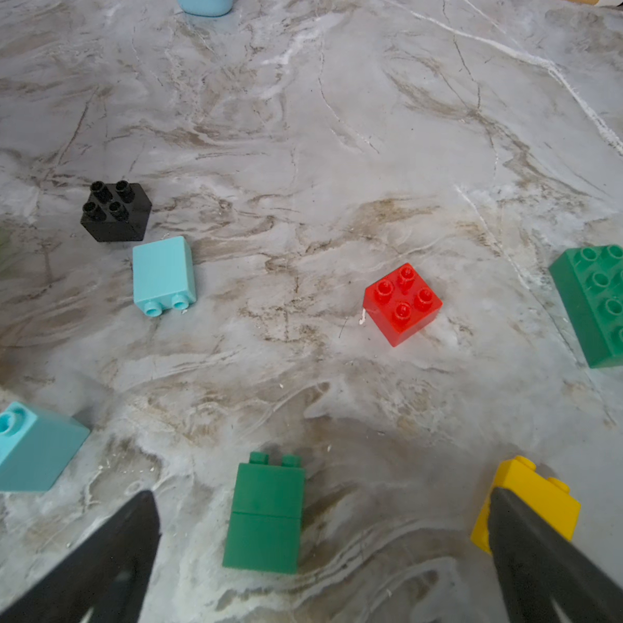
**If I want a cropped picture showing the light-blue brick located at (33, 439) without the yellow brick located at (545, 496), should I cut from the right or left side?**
Right

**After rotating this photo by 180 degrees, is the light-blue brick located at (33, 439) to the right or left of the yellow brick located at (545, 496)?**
Right

